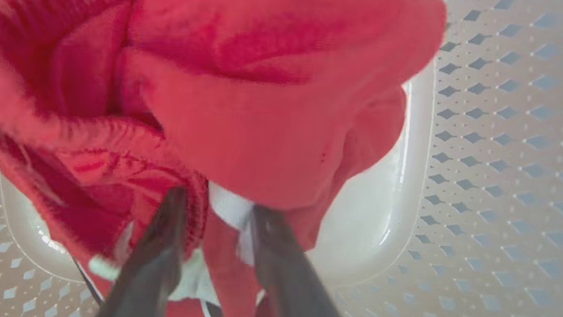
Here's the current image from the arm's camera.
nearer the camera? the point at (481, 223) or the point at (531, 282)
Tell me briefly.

It looks like the point at (531, 282) is nearer.

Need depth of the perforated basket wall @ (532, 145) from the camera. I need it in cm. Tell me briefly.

The camera is 16.2 centimetres from the perforated basket wall @ (532, 145).

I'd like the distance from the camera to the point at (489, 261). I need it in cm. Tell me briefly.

About 17.2 centimetres.

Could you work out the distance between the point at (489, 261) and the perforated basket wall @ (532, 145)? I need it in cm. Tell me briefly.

That's roughly 5.8 centimetres.

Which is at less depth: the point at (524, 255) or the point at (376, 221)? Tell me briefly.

That would be the point at (524, 255).

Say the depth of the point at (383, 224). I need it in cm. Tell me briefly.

Somewhere near 23.1 centimetres.

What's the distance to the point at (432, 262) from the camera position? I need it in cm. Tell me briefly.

It's 20.2 centimetres away.

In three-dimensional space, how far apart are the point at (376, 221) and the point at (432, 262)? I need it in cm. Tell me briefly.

About 4.2 centimetres, straight-line.

